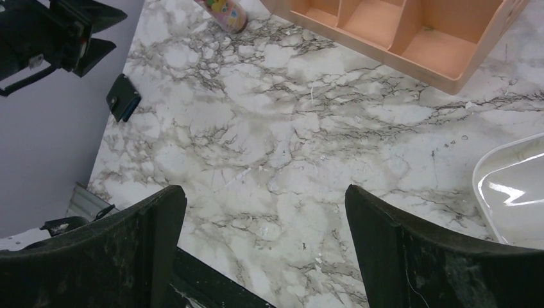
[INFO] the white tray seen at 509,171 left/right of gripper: right
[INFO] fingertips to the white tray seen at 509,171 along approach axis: 83 mm
